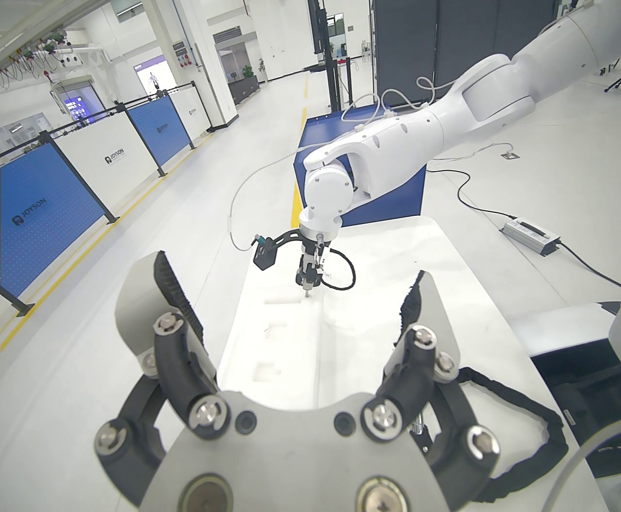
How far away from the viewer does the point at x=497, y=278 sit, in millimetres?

It's 1192 millimetres away.

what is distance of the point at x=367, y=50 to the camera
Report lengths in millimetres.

About 5256 millimetres.

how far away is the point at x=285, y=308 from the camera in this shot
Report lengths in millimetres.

Approximately 559 millimetres.

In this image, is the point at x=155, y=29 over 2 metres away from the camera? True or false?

true

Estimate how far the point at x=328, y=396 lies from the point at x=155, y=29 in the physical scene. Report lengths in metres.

Around 7.221 metres.

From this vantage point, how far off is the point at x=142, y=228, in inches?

Around 104.9 inches.

